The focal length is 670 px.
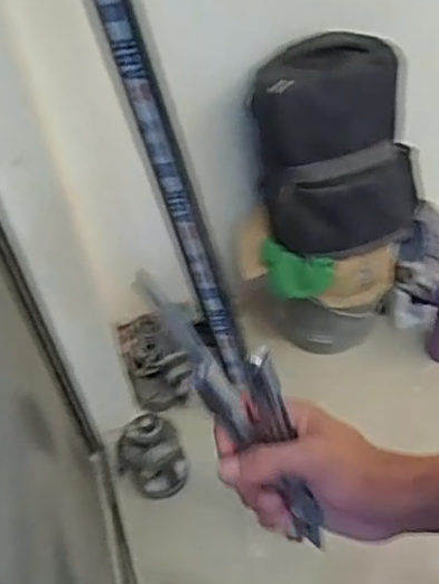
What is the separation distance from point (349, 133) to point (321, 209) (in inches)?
7.81

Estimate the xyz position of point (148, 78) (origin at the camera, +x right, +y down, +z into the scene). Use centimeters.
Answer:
(-9.0, -27.9, 90.4)

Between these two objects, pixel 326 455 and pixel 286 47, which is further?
pixel 286 47

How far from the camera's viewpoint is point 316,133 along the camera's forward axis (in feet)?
4.61

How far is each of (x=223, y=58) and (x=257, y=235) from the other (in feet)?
1.40

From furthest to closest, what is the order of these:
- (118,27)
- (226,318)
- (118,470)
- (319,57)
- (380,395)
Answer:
(380,395) > (118,470) > (319,57) > (226,318) > (118,27)

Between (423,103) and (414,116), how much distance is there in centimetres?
4.5

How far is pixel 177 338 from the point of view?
5.419 feet

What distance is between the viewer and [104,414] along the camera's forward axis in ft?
5.37

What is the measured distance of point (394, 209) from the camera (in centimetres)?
139.7

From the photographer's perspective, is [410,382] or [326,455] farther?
[410,382]

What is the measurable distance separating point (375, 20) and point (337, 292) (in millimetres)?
556

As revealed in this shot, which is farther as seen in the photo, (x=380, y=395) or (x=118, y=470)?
(x=380, y=395)

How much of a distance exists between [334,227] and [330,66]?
1.034 ft

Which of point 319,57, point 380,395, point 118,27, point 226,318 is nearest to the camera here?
point 118,27

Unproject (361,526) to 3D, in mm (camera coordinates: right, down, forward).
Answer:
(87, 145, 399)

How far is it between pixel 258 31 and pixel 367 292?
59.1 centimetres

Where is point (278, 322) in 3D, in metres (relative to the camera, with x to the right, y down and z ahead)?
(0.151, 0.078, 1.684)

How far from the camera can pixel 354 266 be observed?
1444 mm

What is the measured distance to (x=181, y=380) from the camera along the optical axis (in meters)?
1.67

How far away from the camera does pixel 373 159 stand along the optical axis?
4.331ft

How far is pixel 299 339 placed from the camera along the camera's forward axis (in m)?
1.67

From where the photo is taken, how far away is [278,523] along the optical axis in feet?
1.41
